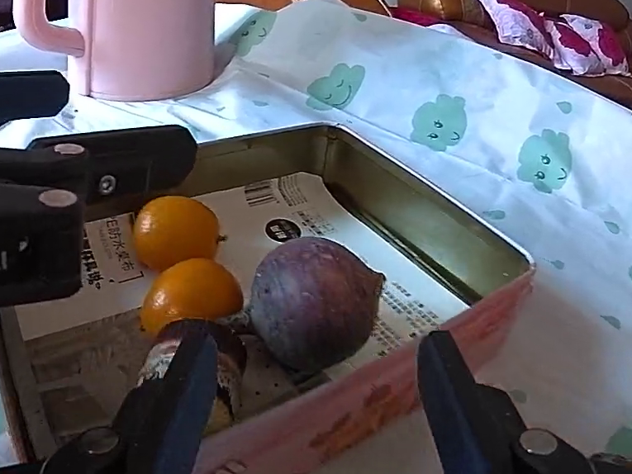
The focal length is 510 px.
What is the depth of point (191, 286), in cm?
18.4
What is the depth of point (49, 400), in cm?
16.1
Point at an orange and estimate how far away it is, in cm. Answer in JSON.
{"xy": [195, 286], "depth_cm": 18.5}
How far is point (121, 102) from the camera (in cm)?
39.1
